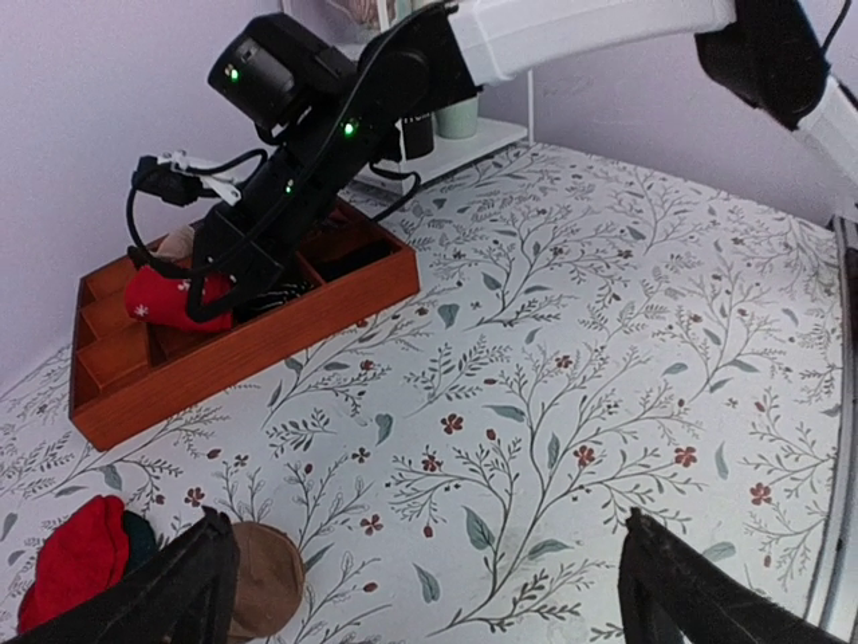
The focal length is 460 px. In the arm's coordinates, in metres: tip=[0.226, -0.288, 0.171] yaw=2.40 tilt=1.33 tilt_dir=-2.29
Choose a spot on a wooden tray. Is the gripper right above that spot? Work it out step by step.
Wooden tray: at (177, 369)
Going straight down, the gripper lands: below the picture
Error right in the picture ≈ -0.213 m
Error up in the picture ≈ 0.187 m
Picture right, in the arm's axes = (cos(yaw), sin(yaw)) = (cos(2.40), sin(2.40)) = (-0.737, 0.675)
Picture up, in the arm's axes = (-sin(yaw), cos(yaw)) = (-0.675, -0.737)
Move = error right × picture right + error up × picture up = -0.213 × (-0.737, 0.675) + 0.187 × (-0.675, -0.737) = (0.031, -0.282) m
Target = tip + move = (0.226, -0.288) + (0.031, -0.282) = (0.257, -0.570) m
Distance to move = √(0.031² + (-0.282)²) = 0.284 m
Lined up (within 0.02 m)? 0.284 ≥ 0.02, so no
